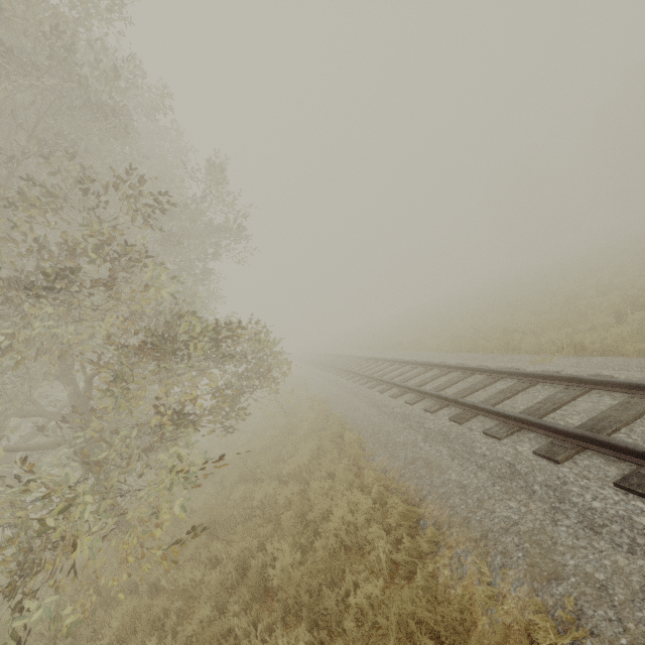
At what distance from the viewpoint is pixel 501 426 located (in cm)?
552

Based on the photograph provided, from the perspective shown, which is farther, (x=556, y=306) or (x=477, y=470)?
(x=556, y=306)

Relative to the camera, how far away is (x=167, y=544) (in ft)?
23.0

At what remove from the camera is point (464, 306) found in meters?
26.2

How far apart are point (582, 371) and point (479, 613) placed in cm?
519

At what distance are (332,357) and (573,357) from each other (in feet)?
65.0

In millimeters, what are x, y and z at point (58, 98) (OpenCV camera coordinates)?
(-5372, -4571, 6574)

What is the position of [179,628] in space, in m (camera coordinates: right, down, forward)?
(-2.10, 4.50, 4.75)

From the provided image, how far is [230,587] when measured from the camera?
17.9 ft

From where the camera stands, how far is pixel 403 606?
3271 millimetres

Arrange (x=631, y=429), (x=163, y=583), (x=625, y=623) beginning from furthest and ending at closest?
(x=163, y=583), (x=631, y=429), (x=625, y=623)

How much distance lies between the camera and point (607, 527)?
3.20m

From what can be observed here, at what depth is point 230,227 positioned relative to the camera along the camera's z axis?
11062 millimetres

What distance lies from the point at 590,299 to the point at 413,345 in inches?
300

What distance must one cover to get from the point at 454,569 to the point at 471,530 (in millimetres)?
483

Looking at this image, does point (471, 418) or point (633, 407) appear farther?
point (471, 418)

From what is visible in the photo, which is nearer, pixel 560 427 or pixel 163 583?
pixel 560 427

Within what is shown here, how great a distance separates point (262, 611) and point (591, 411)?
19.0 ft

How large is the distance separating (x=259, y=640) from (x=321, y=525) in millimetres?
1774

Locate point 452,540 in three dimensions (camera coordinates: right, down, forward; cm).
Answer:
(165, 277, 410)

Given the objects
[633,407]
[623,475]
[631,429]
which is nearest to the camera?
[623,475]
